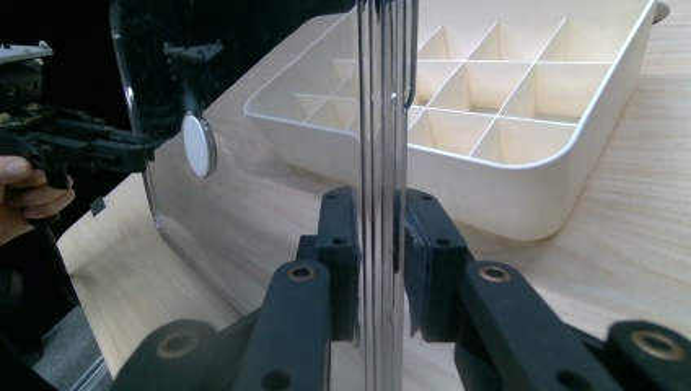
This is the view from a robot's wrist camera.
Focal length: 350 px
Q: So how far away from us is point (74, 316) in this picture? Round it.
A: 146 centimetres
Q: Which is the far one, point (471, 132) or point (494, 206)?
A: point (471, 132)
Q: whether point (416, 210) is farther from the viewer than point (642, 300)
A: nope
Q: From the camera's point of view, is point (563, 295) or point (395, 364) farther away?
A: point (563, 295)
